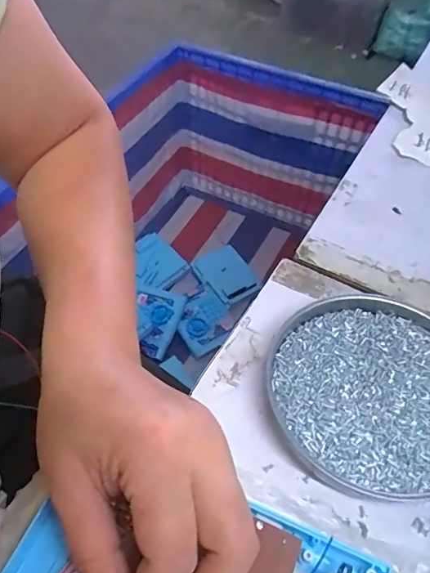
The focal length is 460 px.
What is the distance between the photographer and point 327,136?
110.2 cm

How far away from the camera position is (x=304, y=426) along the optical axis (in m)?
0.283

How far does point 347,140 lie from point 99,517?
105.3 cm

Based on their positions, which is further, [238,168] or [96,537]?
[238,168]

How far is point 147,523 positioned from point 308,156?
3.615 ft

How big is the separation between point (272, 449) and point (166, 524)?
131 millimetres

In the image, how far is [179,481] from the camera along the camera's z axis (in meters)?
0.173

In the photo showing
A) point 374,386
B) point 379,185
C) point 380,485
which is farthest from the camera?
point 379,185

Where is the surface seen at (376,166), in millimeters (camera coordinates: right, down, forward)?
(154, -114, 457)

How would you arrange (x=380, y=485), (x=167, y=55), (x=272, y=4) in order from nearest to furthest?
(x=380, y=485)
(x=167, y=55)
(x=272, y=4)

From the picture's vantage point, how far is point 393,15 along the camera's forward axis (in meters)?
1.736

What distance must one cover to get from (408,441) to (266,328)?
0.382ft

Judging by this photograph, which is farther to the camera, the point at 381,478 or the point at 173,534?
the point at 381,478

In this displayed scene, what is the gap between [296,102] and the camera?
3.537ft

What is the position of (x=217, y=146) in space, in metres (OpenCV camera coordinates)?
(0.006, -0.380, 1.285)

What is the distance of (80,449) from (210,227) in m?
1.296

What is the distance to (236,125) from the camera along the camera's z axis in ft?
3.936

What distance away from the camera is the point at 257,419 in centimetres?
29.5

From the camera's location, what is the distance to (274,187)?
1278 mm

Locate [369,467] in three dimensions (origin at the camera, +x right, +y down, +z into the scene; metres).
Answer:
(0.089, 0.105, 0.266)

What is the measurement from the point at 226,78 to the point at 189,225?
1.597 ft

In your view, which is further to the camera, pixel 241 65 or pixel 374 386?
pixel 241 65

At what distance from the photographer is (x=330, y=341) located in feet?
1.065
